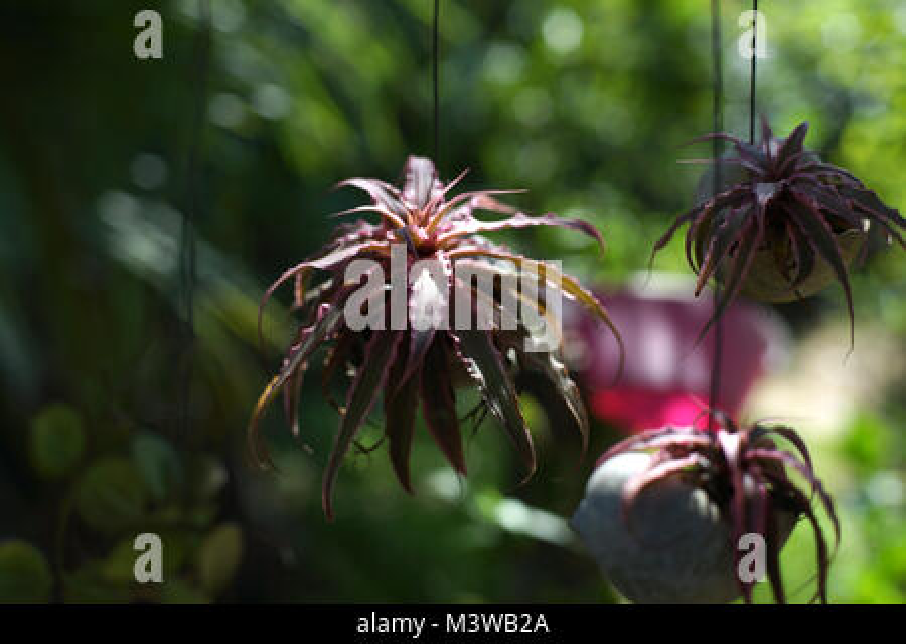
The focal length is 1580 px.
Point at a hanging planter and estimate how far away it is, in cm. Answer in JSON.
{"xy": [423, 318], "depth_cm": 97.2}
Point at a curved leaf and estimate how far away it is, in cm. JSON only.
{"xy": [359, 405], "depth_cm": 97.2}
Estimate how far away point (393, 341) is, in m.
0.991
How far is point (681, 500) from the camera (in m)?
1.030
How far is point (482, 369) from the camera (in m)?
0.973
